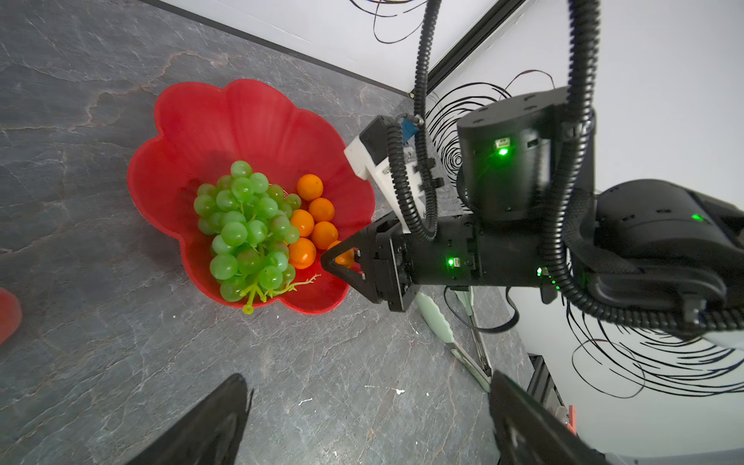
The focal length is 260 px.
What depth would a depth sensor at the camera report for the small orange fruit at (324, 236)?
approx. 31.6 centimeters
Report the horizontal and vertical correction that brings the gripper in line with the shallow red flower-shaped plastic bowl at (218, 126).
left by 15.9 centimeters, up by 6.0 centimeters
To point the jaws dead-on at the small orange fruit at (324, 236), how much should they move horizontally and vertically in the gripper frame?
left by 5.2 centimeters, down by 5.5 centimeters
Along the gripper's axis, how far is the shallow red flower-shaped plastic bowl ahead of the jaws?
approx. 23.9 centimeters
